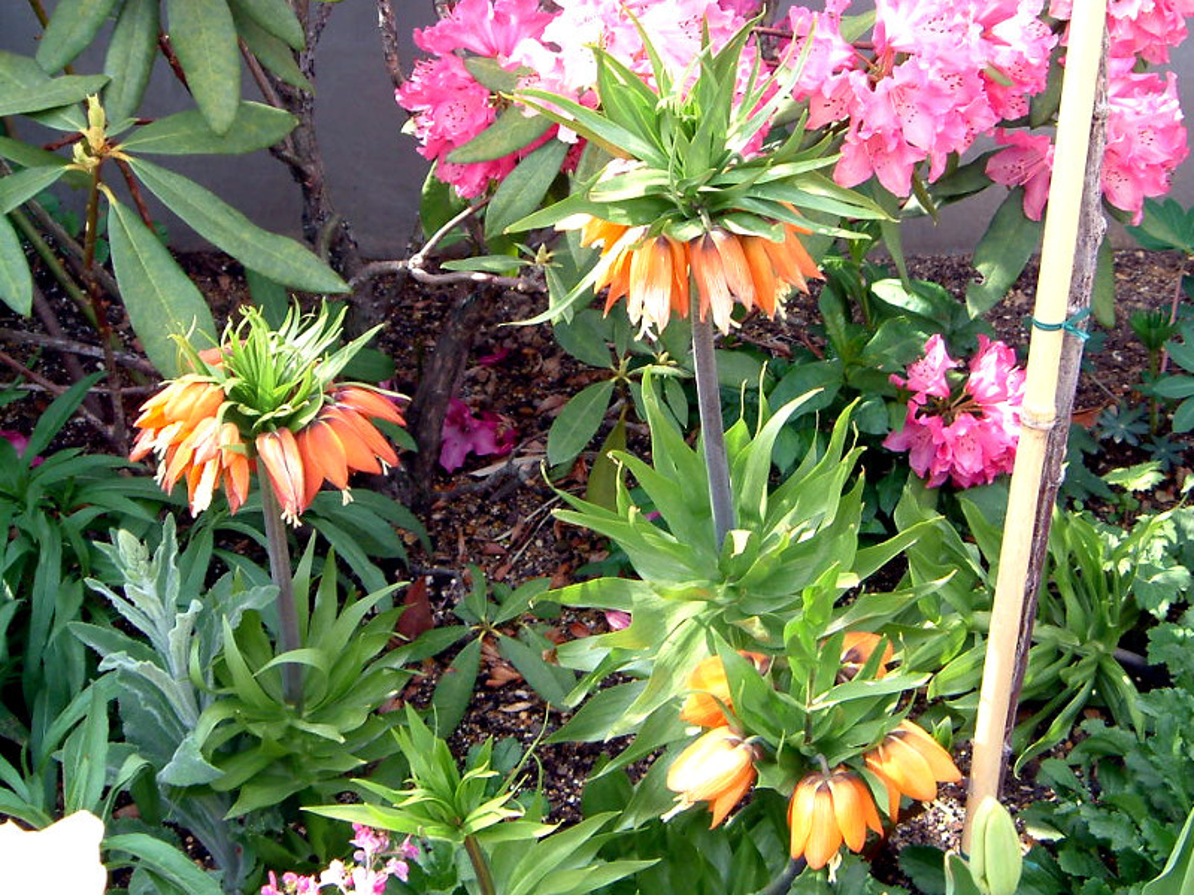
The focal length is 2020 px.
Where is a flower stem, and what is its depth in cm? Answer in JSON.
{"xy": [282, 589], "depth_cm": 112.5}
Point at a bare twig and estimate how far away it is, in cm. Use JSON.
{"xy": [442, 278], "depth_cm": 136.9}
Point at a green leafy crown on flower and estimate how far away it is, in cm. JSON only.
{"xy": [276, 367], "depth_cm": 103.7}
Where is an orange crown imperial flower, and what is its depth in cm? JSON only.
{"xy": [267, 418], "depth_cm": 102.9}
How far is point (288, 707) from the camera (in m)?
1.172
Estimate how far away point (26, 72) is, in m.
1.223
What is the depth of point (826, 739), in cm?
100.6
